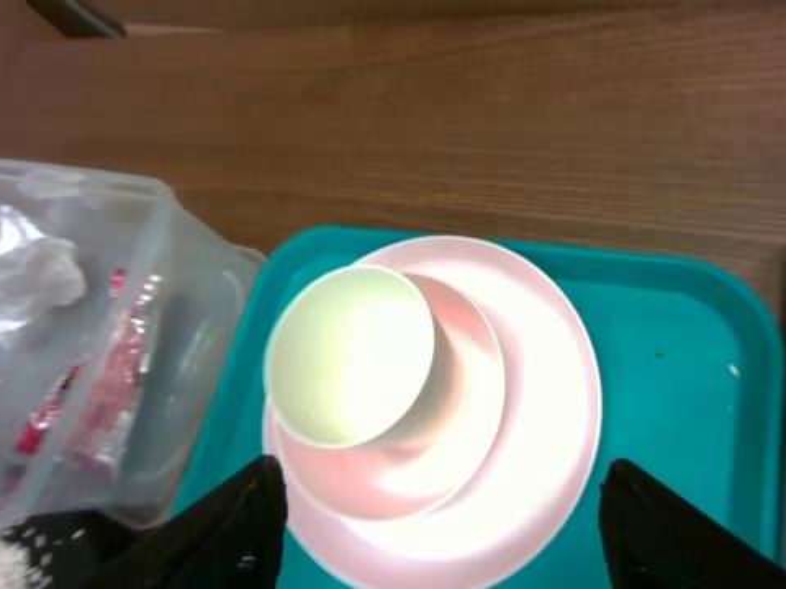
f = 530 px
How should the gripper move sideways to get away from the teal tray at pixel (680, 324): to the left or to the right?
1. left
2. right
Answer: 1
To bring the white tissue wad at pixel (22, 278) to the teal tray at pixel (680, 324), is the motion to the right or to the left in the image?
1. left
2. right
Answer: 2
